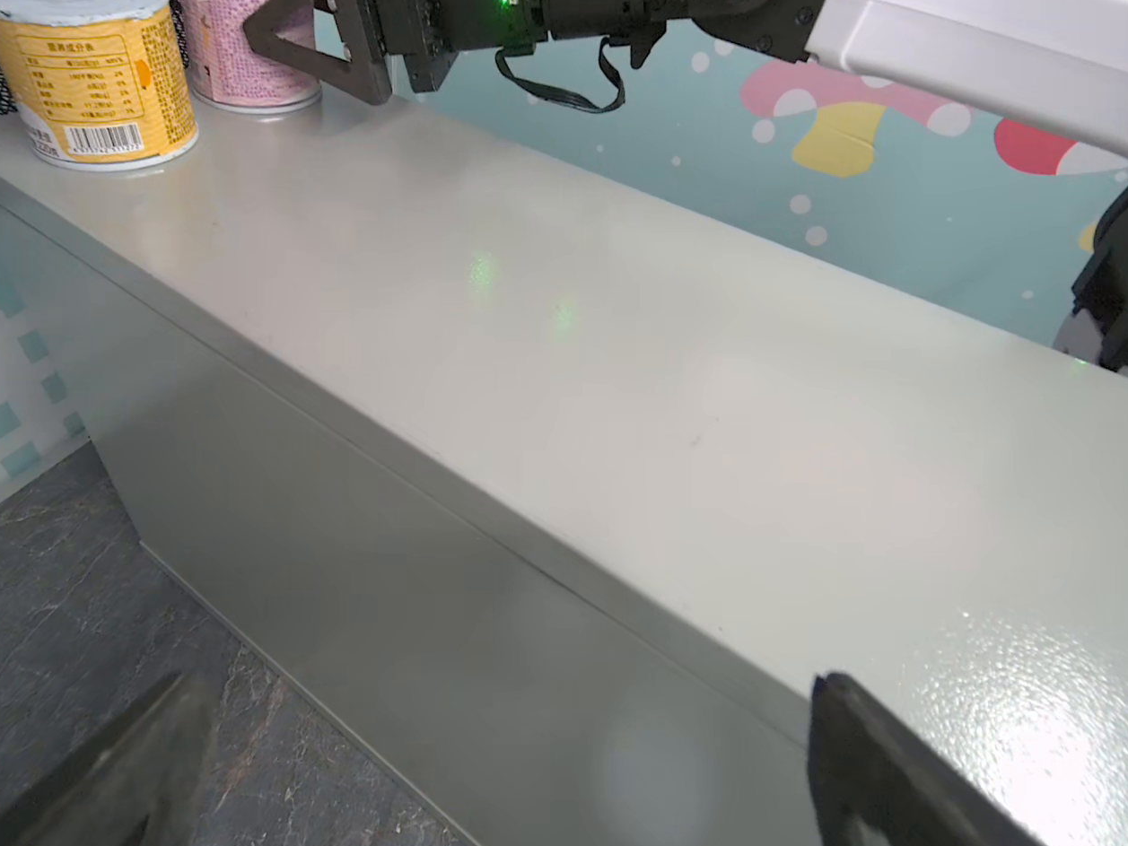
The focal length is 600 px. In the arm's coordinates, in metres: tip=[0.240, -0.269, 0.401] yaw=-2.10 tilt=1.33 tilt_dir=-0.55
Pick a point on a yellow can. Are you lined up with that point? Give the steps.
Yellow can: at (87, 61)
Where the gripper would land if lowered straight down: (481, 807)
Error right in the picture: about -0.174 m
Error up in the picture: about 0.236 m
Picture right, in the arm's axes = (cos(yaw), sin(yaw)) = (cos(-2.10), sin(-2.10)) = (-0.505, -0.863)
Picture up, in the arm's axes = (-sin(yaw), cos(yaw)) = (0.863, -0.505)
Move = error right * picture right + error up * picture up = -0.174 * (-0.505, -0.863) + 0.236 * (0.863, -0.505) = (0.292, 0.031) m
Target = tip + move = (0.240, -0.269) + (0.292, 0.031) = (0.532, -0.238) m
Length of the move = sqrt(0.292^2 + 0.031^2) = 0.294 m
Lined up (within 0.02 m)? 0.294 >= 0.02, so no
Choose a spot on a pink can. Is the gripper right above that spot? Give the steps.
Pink can: at (229, 34)
Where the gripper would land if lowered straight down: (481, 807)
Error right in the picture: about -0.142 m
Error up in the picture: about 0.313 m
Picture right, in the arm's axes = (cos(yaw), sin(yaw)) = (cos(-2.10), sin(-2.10)) = (-0.505, -0.863)
Picture up, in the arm's axes = (-sin(yaw), cos(yaw)) = (0.863, -0.505)
Move = error right * picture right + error up * picture up = -0.142 * (-0.505, -0.863) + 0.313 * (0.863, -0.505) = (0.342, -0.036) m
Target = tip + move = (0.240, -0.269) + (0.342, -0.036) = (0.582, -0.305) m
Length of the move = sqrt(0.342^2 + (-0.036)^2) = 0.344 m
Lined up (within 0.02 m)? 0.344 >= 0.02, so no
